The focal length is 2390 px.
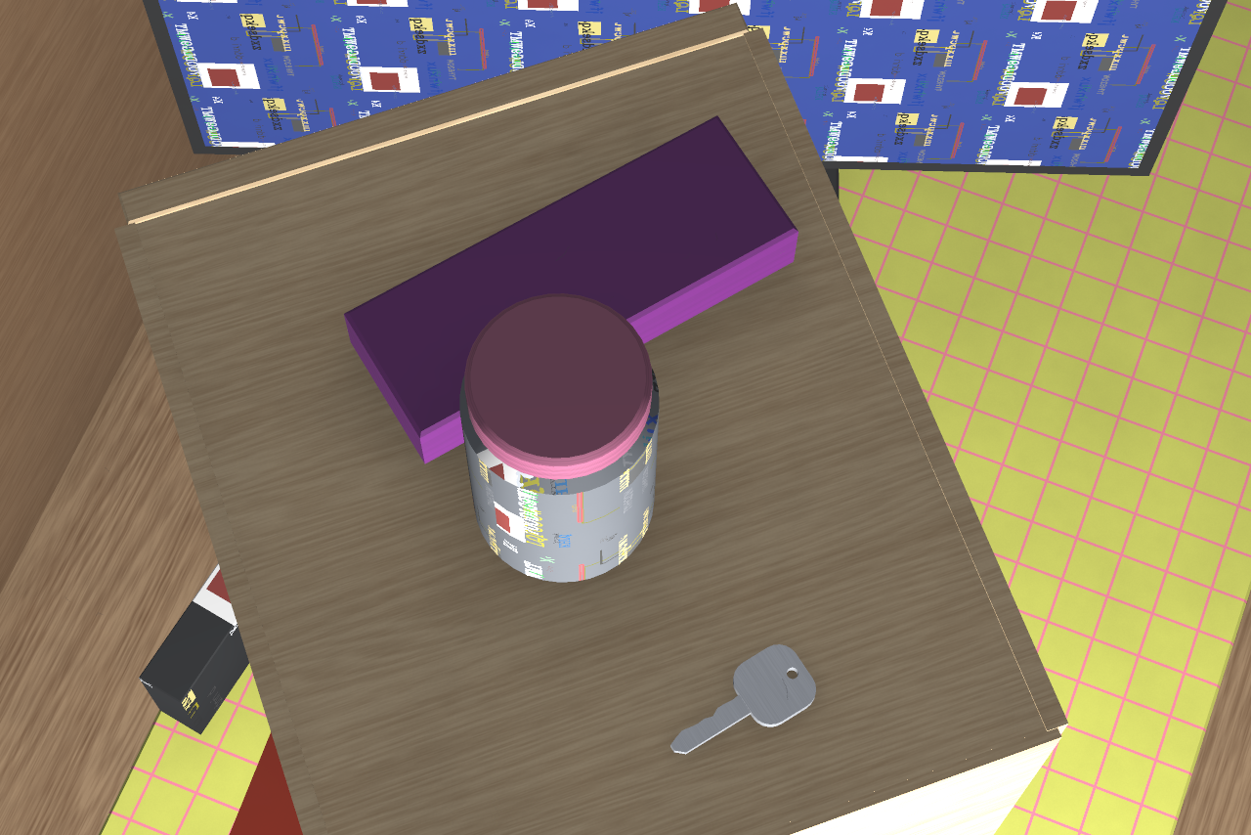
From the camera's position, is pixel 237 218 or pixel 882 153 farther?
pixel 882 153

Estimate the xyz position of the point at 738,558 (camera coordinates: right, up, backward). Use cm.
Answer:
(3.9, -4.9, -83.0)

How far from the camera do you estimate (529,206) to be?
88.0 centimetres

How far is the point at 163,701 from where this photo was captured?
1.384m

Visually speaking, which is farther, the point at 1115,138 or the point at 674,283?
the point at 1115,138

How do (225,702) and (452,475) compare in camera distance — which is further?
(225,702)

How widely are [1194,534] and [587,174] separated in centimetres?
70.8

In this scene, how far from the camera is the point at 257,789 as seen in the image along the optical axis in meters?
1.406

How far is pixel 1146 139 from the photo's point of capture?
56.63 inches

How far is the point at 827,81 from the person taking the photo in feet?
4.539

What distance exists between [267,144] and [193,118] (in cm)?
5.0

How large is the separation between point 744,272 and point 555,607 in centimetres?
13.8

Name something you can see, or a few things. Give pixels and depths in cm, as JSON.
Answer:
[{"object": "box", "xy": [198, 658], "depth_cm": 136.2}, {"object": "key", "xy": [756, 696], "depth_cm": 80.8}]

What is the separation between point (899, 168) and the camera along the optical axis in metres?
1.481

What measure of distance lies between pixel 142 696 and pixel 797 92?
970mm

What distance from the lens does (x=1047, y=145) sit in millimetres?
1448

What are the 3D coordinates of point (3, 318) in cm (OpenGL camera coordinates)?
(-49.7, 7.9, -191.2)

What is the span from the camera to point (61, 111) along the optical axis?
187.5cm
